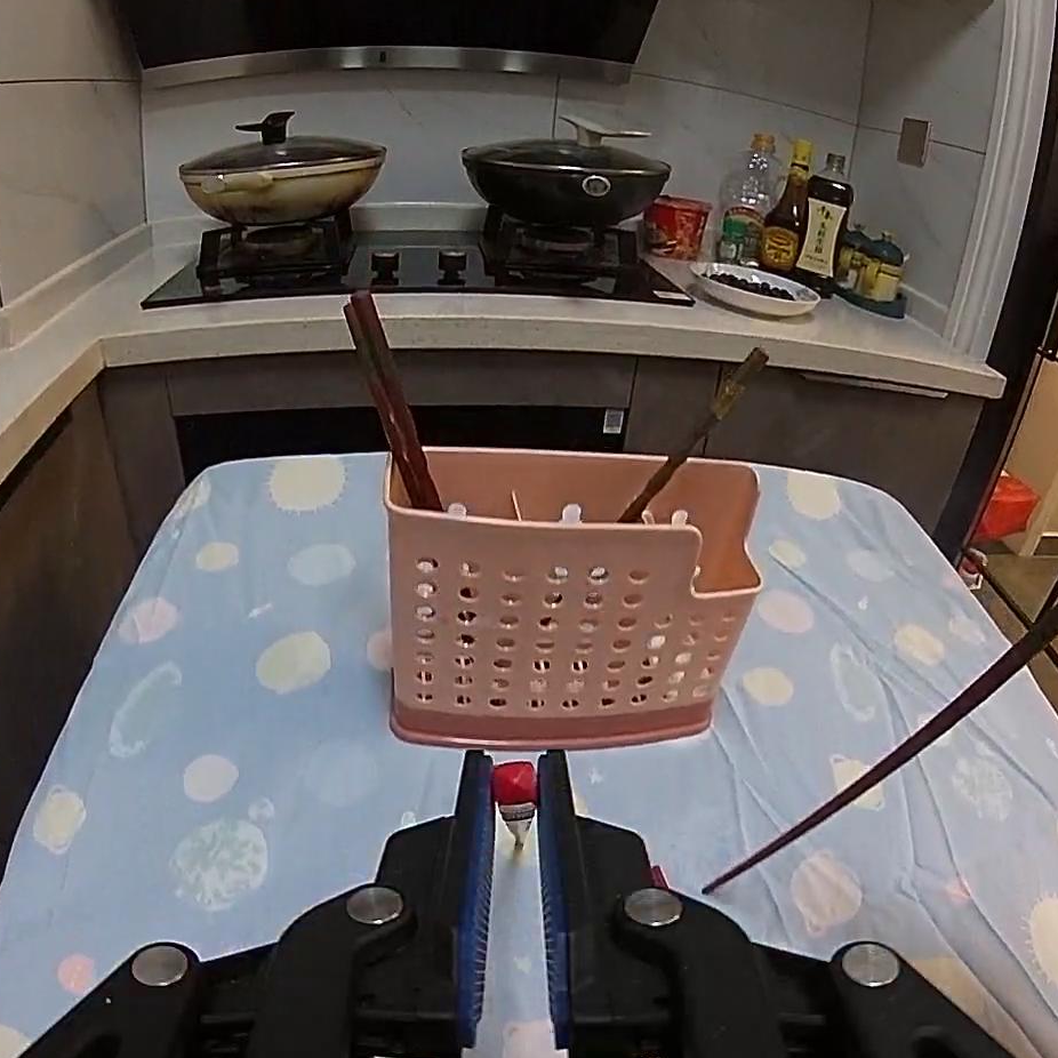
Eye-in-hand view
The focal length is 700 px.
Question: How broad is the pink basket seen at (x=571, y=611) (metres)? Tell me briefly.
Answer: Around 0.176 m, I'd say.

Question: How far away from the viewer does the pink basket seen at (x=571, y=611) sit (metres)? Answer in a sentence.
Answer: I'd estimate 0.320 m.

